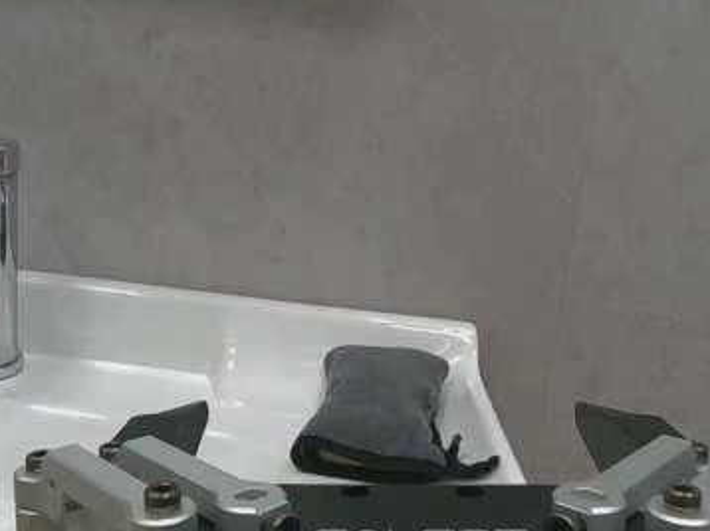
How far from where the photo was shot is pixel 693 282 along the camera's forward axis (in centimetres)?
68.5

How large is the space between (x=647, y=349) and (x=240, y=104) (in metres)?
0.422

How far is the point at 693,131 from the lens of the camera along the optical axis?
0.653 m

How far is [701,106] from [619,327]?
0.675 feet

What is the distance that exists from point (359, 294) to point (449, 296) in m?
0.079

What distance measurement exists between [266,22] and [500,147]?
0.728 ft

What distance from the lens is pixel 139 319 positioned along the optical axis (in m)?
0.657

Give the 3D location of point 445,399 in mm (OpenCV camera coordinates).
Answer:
(70, 103, 600)

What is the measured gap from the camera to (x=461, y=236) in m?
0.673

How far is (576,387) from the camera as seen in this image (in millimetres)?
708

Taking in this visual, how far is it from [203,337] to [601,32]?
0.422 meters

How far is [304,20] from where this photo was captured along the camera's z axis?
0.625 m

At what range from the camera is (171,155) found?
64.9cm

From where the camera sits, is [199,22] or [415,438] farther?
[199,22]

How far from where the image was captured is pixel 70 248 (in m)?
0.666

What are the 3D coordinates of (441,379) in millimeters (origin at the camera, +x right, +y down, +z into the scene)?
(67, 89, 603)

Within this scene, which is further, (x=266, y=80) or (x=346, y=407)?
(x=266, y=80)

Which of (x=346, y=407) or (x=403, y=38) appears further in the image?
(x=403, y=38)

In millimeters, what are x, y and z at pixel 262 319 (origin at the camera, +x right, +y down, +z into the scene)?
(-79, 46, 662)

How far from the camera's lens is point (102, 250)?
0.667m

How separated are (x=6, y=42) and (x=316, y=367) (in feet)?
1.218
